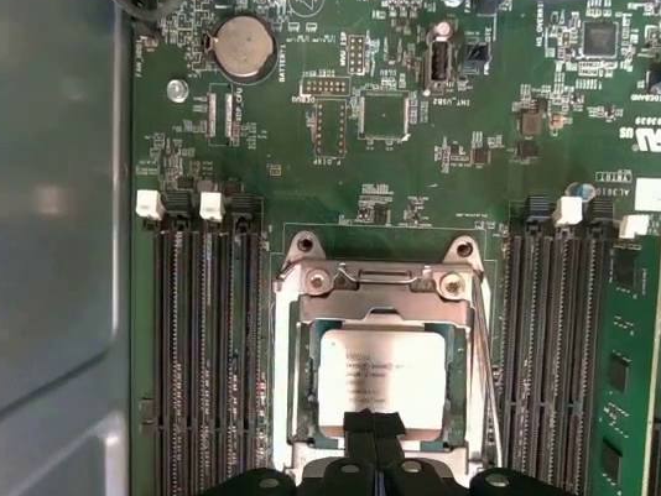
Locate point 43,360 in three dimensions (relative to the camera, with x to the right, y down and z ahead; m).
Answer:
(-0.079, 0.031, 0.135)

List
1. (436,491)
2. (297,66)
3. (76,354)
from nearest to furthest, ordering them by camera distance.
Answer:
(436,491)
(76,354)
(297,66)

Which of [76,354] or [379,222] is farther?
[379,222]

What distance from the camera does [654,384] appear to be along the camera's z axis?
141mm

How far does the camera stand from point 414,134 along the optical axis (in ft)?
0.567

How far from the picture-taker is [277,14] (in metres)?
0.172

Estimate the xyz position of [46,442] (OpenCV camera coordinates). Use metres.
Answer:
(-0.079, 0.054, 0.137)

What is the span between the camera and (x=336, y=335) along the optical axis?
170mm

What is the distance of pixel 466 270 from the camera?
170mm

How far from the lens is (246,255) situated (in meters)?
0.175

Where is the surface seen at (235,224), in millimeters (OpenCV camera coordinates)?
(-31, -8, 164)

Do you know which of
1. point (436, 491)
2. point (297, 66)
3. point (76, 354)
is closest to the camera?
point (436, 491)

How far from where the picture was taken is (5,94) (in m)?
0.117

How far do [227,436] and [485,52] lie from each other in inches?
6.42

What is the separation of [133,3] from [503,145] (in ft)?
0.447

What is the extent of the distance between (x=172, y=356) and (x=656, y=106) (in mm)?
196

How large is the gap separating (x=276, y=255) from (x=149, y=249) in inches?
1.81

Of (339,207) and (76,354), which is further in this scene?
(339,207)

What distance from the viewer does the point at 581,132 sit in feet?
0.559

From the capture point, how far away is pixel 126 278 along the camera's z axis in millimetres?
178

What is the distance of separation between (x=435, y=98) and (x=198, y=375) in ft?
0.430
